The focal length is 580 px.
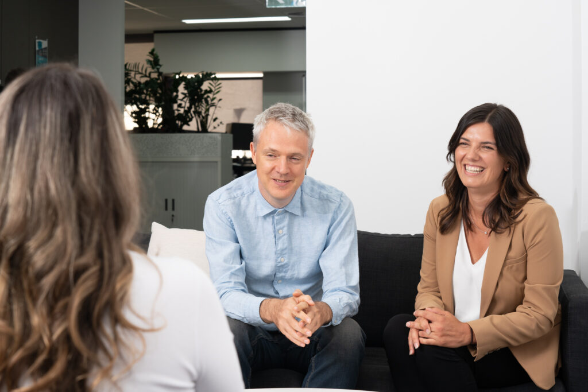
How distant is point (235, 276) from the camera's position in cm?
203

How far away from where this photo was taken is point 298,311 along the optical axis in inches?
69.6

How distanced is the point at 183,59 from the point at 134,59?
1.51 feet

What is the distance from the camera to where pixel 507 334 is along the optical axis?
1.87m

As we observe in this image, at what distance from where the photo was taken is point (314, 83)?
313 centimetres

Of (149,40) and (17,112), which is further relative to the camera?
(149,40)

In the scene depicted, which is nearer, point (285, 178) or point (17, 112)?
point (17, 112)

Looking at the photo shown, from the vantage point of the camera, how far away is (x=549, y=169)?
2.87 m

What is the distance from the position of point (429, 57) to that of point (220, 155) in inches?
83.0

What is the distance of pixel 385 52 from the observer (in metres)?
3.03

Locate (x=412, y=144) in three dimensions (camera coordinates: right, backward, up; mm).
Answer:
(620, -3027, 269)

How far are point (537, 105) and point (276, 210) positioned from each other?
1.56m

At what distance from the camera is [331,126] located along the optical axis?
3119mm

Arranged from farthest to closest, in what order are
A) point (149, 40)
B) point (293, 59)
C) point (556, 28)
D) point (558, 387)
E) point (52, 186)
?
point (149, 40)
point (293, 59)
point (556, 28)
point (558, 387)
point (52, 186)

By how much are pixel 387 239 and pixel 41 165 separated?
201 cm

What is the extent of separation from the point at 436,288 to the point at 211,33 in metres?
3.56

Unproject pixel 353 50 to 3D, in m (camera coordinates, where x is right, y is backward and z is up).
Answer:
(0.32, -3.07, 0.77)

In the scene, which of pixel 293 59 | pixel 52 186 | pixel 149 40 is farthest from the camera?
pixel 149 40

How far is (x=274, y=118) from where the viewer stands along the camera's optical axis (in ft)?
6.75

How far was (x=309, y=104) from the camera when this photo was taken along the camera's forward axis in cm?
314

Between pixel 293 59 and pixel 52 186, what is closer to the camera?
pixel 52 186

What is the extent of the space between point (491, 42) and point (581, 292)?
1.46 meters

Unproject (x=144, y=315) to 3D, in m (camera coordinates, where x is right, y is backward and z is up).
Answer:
(-0.20, -0.76, -0.16)
